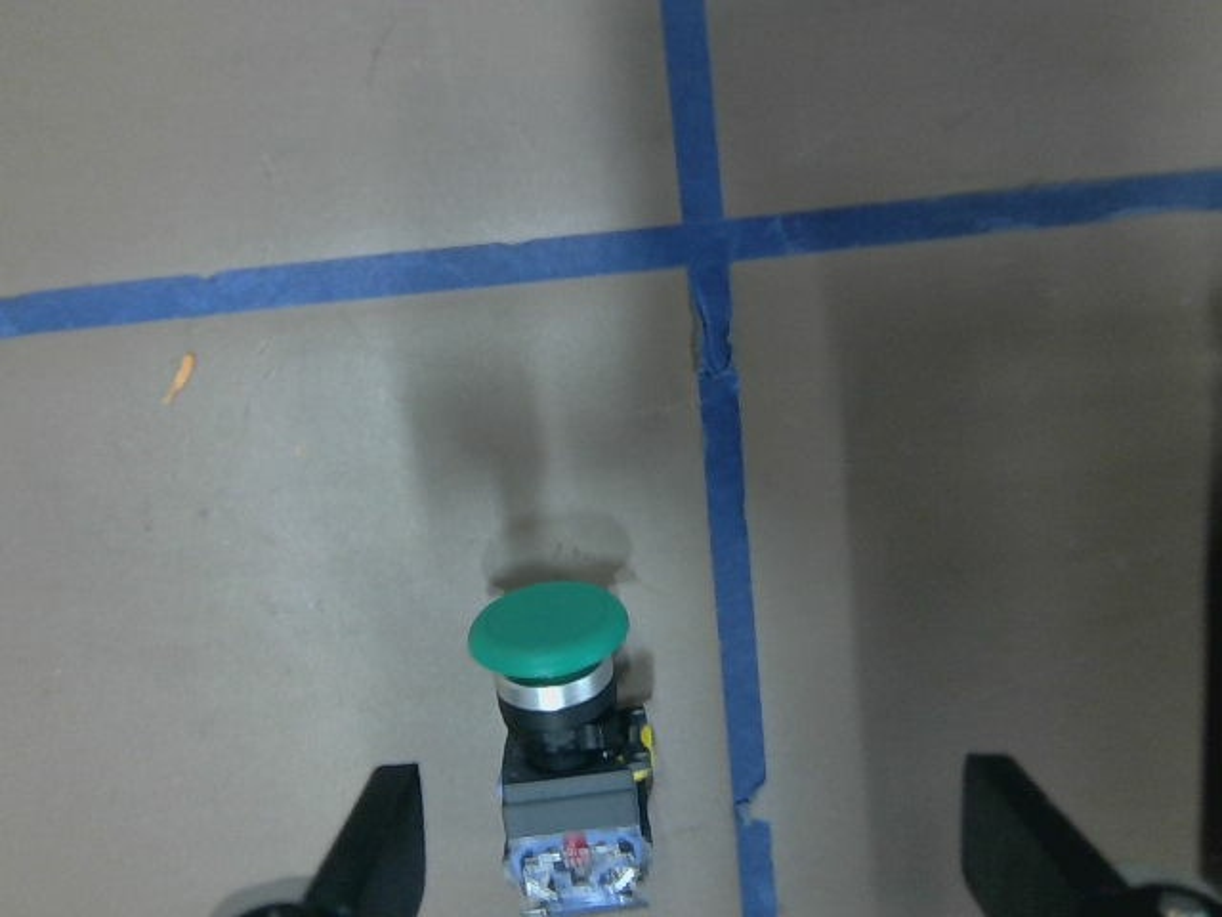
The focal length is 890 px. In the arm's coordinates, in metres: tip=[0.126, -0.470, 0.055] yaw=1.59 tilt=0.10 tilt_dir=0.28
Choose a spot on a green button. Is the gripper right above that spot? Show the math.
Green button: at (550, 640)
Spot straight below the gripper: (657, 619)
Gap right in the picture ≈ -0.026 m
Gap up in the picture ≈ 0.007 m, ignoring height (the point only appears below the landing spot because of the viewpoint)
Picture right, in the arm's axes = (cos(yaw), sin(yaw)) = (cos(1.59), sin(1.59)) = (-0.019, 1.000)
Picture up, in the arm's axes = (-sin(yaw), cos(yaw)) = (-1.000, -0.019)
Move = gap right × picture right + gap up × picture up = -0.026 × (-0.019, 1.000) + 0.007 × (-1.000, -0.019) = (-0.007, -0.026) m
Goal = tip + move = (0.126, -0.470) + (-0.007, -0.026) = (0.119, -0.496) m
Length of the move = √((-0.007)² + (-0.026)²) = 0.027 m
Lined up (within 0.02 m)? 0.027 ≥ 0.02, so no
